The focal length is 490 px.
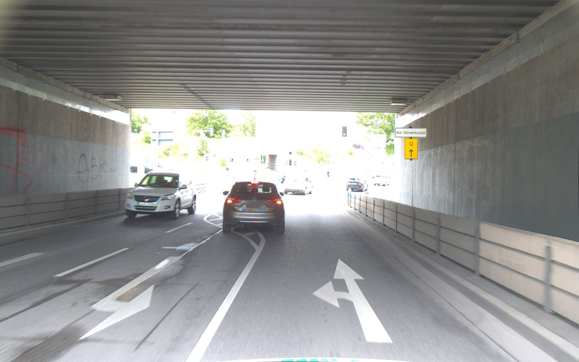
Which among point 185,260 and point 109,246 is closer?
point 185,260

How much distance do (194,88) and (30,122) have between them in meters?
6.09

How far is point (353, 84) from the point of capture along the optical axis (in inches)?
724

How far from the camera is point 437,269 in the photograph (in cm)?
834

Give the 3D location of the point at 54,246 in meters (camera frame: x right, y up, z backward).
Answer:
(-5.15, -1.39, -10.47)

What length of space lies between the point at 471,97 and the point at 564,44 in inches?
206

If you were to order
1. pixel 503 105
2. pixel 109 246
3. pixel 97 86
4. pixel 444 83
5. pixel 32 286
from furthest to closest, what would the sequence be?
pixel 97 86
pixel 444 83
pixel 503 105
pixel 109 246
pixel 32 286

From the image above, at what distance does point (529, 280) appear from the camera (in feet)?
19.2

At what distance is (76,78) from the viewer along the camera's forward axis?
1836 cm

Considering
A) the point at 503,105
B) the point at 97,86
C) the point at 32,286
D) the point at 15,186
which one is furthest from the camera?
the point at 97,86

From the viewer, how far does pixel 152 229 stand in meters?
14.2

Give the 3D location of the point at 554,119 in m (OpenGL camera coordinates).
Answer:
(5.31, 1.15, -9.93)

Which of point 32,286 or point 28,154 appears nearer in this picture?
point 32,286

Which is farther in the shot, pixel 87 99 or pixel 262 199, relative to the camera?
pixel 87 99

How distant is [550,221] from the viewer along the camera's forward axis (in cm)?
993

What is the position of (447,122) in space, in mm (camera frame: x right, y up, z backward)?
(5399, 1845, -17102)

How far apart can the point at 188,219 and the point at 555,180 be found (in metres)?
12.1

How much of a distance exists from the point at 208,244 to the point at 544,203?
7.36m

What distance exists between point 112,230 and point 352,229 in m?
7.28

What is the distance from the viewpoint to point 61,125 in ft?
62.1

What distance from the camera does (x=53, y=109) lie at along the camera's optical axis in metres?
18.3

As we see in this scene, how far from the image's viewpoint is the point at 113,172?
24.3 meters

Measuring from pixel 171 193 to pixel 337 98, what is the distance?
28.3 feet
